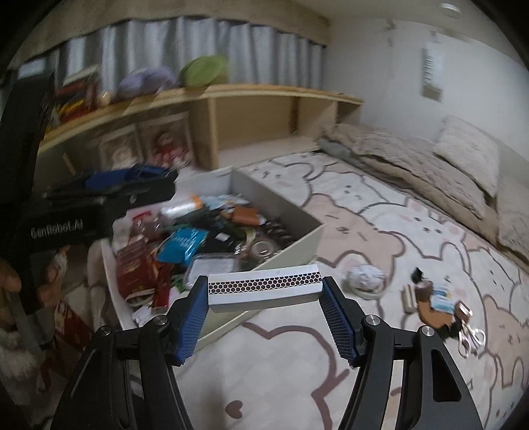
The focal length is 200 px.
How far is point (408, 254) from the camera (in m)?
0.42
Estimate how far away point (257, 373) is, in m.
0.22
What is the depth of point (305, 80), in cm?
101.5
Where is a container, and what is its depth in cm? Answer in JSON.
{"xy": [281, 201], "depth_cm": 36.6}
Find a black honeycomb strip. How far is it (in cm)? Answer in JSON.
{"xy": [264, 287], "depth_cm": 10.6}
